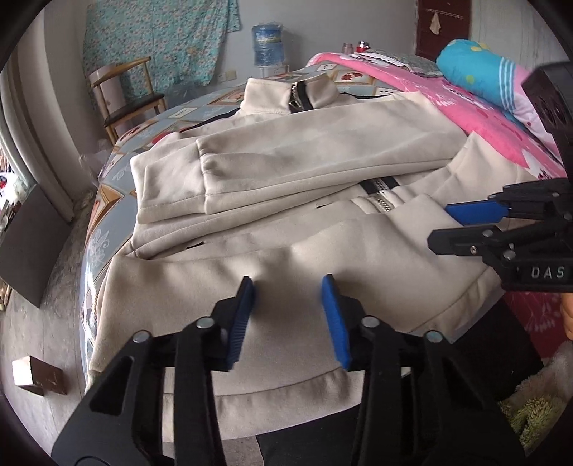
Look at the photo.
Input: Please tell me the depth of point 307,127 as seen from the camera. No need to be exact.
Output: 0.26 m
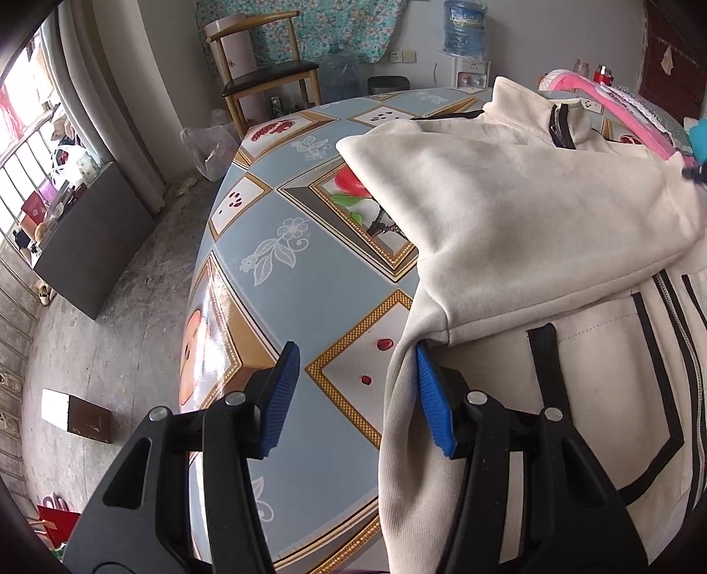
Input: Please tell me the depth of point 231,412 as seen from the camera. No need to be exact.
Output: 0.07 m
